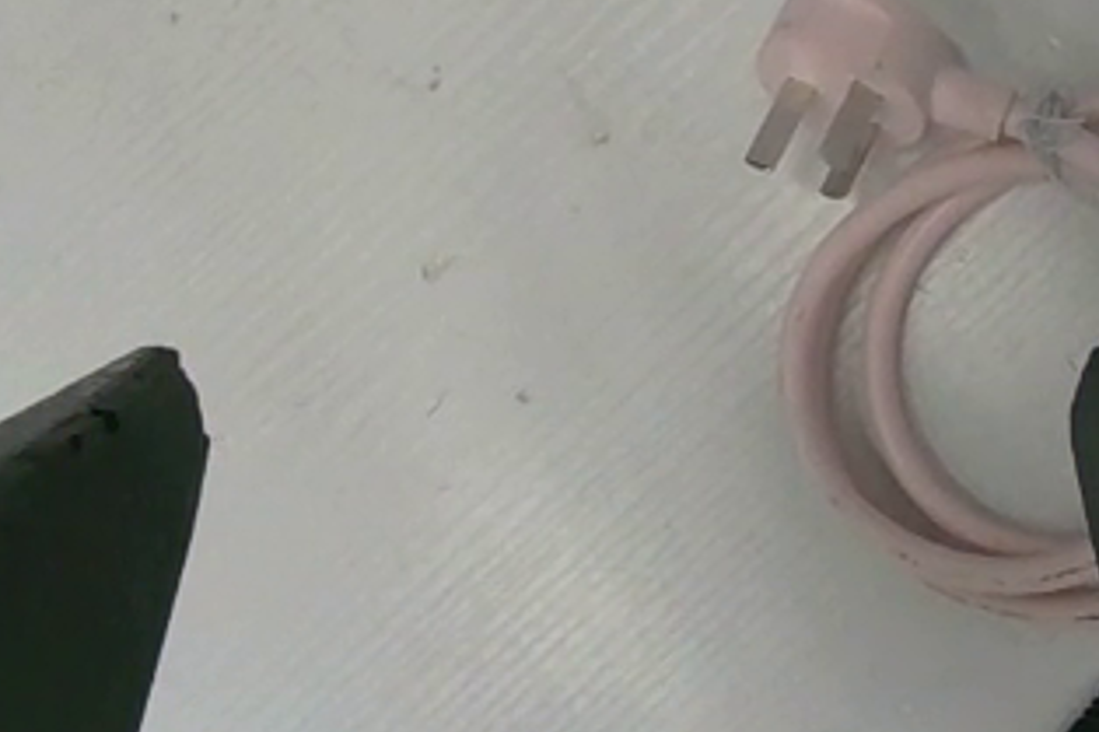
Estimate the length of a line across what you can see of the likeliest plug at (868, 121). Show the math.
Actual span ~ 3.9 cm
Edge pixels: (835, 199), (915, 12)
Span in pixels = sqrt((915 - 835)**2 + (199 - 12)**2) = 203 px
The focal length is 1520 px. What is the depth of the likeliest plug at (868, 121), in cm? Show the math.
Distance = focal length * actual span / span in pixels = 1520 * 3.9 / 203 = 29.2 cm
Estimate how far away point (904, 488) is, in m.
0.310
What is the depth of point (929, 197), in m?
0.299
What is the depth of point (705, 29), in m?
0.332
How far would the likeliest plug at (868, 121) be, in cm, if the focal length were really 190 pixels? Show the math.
Distance = focal length * actual span / span in pixels = 190 * 3.9 / 203 = 3.7 cm
